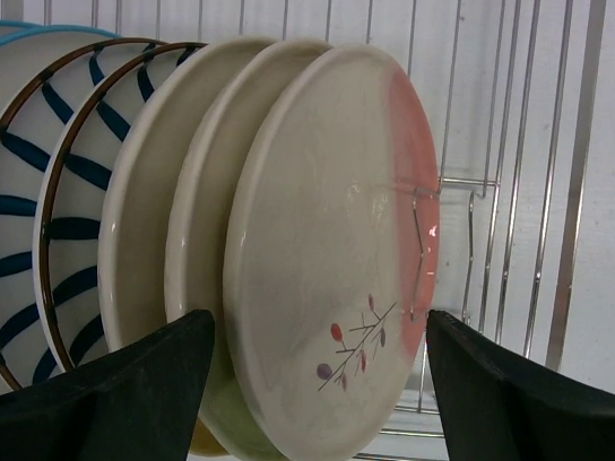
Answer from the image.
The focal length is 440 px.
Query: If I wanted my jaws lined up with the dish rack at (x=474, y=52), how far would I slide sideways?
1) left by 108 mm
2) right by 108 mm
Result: 2)
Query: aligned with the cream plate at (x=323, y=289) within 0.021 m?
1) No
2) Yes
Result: 1)
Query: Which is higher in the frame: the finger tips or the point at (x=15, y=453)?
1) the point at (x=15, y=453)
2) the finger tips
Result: 2)
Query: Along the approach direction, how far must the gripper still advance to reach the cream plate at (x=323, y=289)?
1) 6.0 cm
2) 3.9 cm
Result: 2)
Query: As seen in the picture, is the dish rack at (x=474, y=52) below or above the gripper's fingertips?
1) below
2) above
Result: 2)
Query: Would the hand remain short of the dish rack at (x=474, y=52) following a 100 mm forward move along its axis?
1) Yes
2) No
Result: 1)
